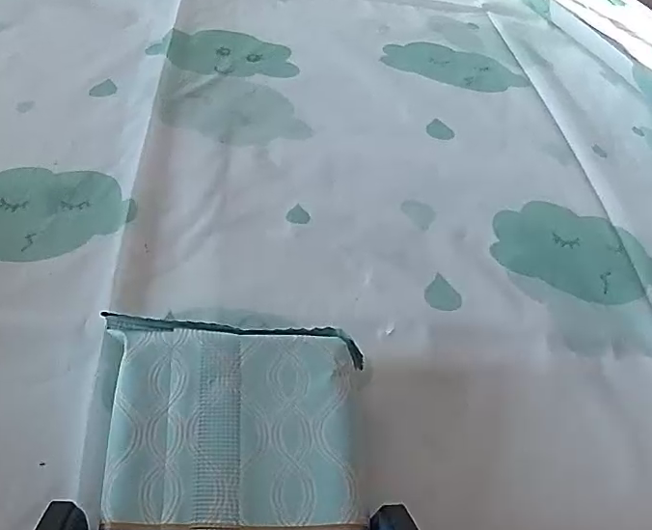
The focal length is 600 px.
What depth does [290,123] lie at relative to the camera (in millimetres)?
217

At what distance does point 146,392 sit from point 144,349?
1.1cm

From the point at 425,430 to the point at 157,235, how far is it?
9.4 cm

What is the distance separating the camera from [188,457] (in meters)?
0.11

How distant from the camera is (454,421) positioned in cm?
14.4

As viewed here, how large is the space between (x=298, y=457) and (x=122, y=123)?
0.15 metres

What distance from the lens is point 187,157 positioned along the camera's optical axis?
197 millimetres

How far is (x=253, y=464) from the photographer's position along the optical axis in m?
0.11

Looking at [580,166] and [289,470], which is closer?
[289,470]

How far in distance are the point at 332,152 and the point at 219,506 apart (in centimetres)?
13.7

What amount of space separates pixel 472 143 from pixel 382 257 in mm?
79

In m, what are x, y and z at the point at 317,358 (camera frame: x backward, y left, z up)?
(-0.130, 0.002, -0.021)

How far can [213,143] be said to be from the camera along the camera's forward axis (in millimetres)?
203

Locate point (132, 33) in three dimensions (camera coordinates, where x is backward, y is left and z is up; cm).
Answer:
(-25.8, 8.6, 11.3)

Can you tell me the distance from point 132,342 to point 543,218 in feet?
0.48

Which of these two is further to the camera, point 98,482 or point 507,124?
point 507,124

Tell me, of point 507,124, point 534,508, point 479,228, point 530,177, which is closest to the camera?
point 534,508

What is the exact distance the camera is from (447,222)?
0.19 meters

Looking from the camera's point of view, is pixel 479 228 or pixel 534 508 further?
pixel 479 228

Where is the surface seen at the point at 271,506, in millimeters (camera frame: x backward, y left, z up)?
(-105, 9, -45)

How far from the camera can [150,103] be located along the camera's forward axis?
0.713 feet

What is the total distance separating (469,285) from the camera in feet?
0.57

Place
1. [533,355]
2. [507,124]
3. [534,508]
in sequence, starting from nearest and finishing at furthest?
[534,508]
[533,355]
[507,124]
